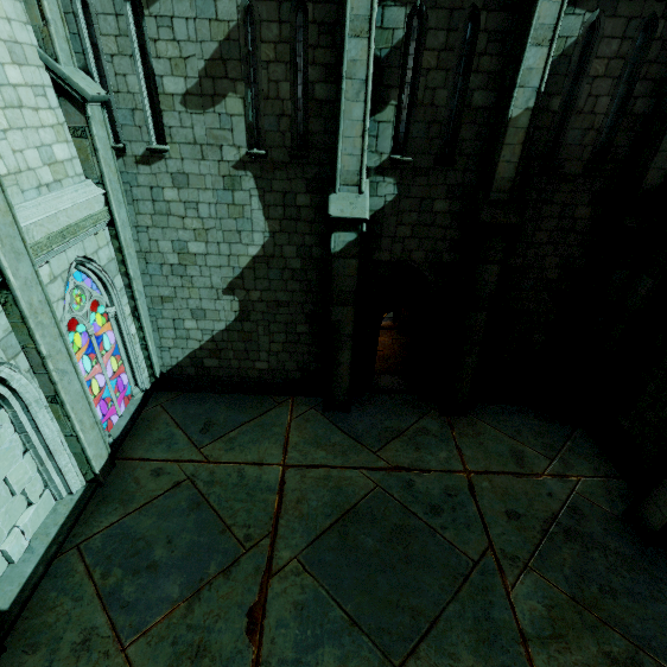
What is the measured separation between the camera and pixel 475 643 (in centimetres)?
607

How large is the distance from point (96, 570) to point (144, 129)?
8564mm

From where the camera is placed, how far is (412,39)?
9.51m

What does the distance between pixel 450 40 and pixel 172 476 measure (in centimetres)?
1046

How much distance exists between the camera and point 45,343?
6.33 metres

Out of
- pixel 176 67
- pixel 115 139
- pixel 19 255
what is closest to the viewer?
pixel 19 255

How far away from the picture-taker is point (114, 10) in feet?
22.7

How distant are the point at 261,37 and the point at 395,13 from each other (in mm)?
2484

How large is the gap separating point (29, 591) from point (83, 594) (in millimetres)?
864

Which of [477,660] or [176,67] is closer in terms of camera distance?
[477,660]

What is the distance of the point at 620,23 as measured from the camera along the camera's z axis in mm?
6977

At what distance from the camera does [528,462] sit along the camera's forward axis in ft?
30.2

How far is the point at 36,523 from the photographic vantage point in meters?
7.13

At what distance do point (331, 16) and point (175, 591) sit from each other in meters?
10.6

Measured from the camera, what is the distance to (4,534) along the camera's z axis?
256 inches

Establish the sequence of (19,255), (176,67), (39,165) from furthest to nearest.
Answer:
(176,67) → (39,165) → (19,255)

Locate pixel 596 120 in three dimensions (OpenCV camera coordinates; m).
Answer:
(5.35, -4.33, 7.80)

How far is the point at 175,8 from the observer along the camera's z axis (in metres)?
6.89

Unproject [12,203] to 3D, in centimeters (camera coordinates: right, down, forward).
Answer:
(-515, -208, 606)

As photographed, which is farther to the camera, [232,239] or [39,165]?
[232,239]

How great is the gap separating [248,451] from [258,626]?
3.62m

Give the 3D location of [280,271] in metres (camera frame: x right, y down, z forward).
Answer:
(-1.30, -1.54, 9.39)

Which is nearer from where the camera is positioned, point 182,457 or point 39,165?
point 39,165
